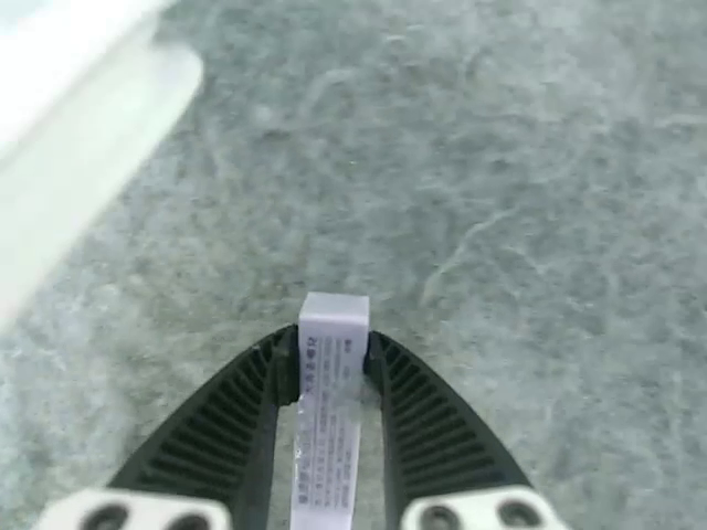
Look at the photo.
From the carpet located at (530, 166), how far is the clamped label located at (329, 377)? Use a full sentence. In the real scene, the carpet located at (530, 166) and the clamped label located at (329, 377) are separated by 10.0 cm, point to point.
the depth at the clamped label located at (329, 377)? Use a full sentence. The camera sees the clamped label located at (329, 377) at a depth of 12.8 cm.
Let me know the depth of the spot at pixel (244, 45). Use a full sentence. From the viewpoint of this photo, the spot at pixel (244, 45) is 17.1 cm away.
Quick one: depth of the carpet located at (530, 166)? Use a full sentence. The estimated depth of the carpet located at (530, 166) from the camera is 17.0 cm.
how far the spot at pixel (16, 264) from the spot at pixel (468, 137)
Use a full sentence. A straight line from the spot at pixel (16, 264) to the spot at pixel (468, 137) would be 16.6 cm long.
How far away from the viewer does the spot at pixel (187, 49) sit? Use a full sentence. The image puts the spot at pixel (187, 49) at a depth of 17.2 cm.
Give me the depth of the spot at pixel (167, 377). Use a full sentence. Measured from the camera, the spot at pixel (167, 377) is 17.8 cm away.
